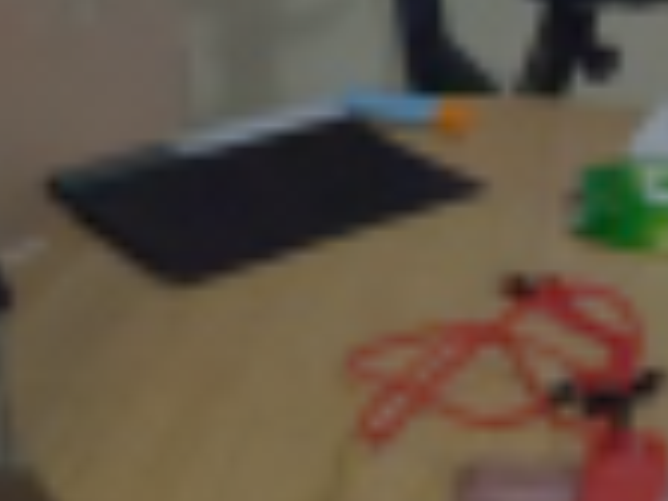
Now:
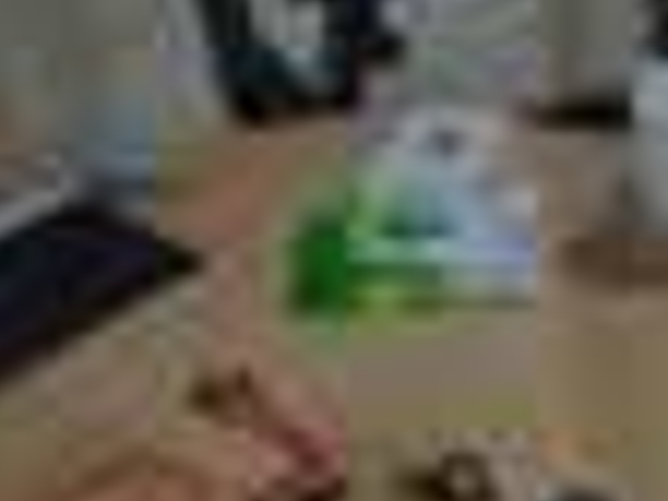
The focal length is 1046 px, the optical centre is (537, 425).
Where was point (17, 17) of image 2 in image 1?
out of view
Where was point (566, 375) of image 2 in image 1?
out of view
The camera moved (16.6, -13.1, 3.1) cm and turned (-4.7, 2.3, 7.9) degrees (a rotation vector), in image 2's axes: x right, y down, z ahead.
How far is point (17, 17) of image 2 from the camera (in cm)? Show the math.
In image 1: out of view, so can't triangulate
Depth by eye: about 190.4 cm
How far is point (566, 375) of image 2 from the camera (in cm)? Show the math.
In image 1: out of view, so can't triangulate
Depth by eye: about 74.2 cm
